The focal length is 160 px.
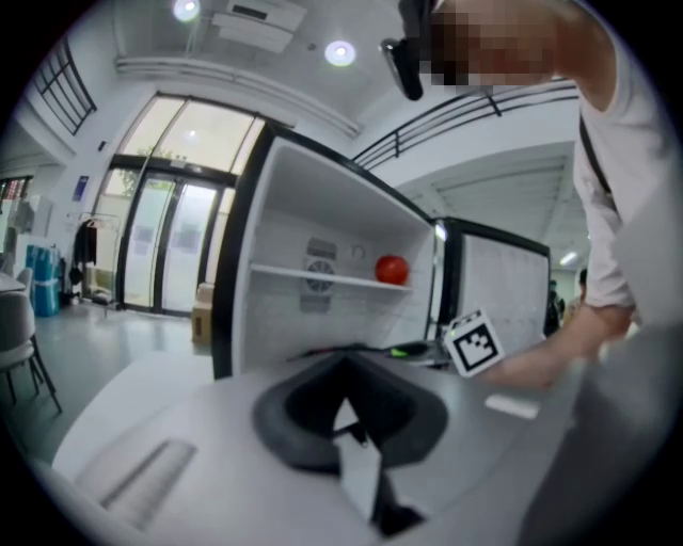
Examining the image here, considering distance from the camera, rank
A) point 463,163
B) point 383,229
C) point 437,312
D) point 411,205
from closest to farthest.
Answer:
point 411,205, point 437,312, point 383,229, point 463,163

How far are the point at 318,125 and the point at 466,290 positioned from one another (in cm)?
443.0

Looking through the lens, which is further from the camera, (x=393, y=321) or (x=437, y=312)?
(x=393, y=321)

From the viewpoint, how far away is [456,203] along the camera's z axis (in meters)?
2.266

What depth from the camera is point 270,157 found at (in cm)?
15.4

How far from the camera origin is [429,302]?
0.343 meters

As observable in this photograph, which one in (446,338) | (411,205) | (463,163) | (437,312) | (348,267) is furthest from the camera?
(463,163)

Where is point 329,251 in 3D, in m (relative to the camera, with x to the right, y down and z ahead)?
(-0.036, -0.057, 0.432)

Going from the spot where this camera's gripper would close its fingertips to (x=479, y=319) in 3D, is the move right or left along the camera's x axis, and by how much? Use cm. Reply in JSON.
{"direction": "right", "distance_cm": 17.1}

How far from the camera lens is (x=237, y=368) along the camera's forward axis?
0.459 ft

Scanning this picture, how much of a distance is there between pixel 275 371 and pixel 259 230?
33.0 cm

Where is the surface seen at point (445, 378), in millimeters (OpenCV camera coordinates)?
(47, 49, 58)

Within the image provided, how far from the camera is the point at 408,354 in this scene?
10.09 inches

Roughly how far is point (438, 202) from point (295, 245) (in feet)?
8.283

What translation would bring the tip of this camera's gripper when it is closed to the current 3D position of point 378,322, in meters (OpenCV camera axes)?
(0.096, 0.095, 0.342)

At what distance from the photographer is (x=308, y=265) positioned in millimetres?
398

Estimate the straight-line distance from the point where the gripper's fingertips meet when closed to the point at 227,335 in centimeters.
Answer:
12.7

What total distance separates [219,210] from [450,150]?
11.382 ft

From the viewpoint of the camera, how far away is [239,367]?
0.142 m

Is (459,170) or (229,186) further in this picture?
(229,186)

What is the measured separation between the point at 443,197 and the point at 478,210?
2.564 ft

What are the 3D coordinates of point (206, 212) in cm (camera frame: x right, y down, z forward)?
(-227.8, -99.3, 212.8)

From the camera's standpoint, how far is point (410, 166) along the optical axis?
1.748 meters

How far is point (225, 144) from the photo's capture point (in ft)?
7.049

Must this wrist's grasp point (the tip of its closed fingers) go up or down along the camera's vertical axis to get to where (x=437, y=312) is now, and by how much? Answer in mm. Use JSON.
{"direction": "down", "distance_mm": 43}

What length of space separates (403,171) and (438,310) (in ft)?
6.967
